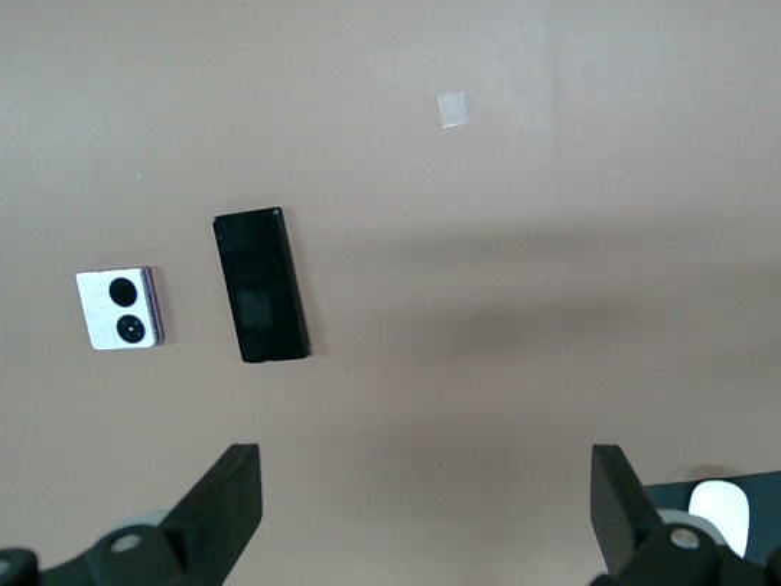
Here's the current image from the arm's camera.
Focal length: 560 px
Looking at the image, is the slim phone situated on the gripper's left or right? Answer: left
Along the direction of approach, how far does the slim phone lie ahead of the tips, in m? Just the number. Answer: 0.402
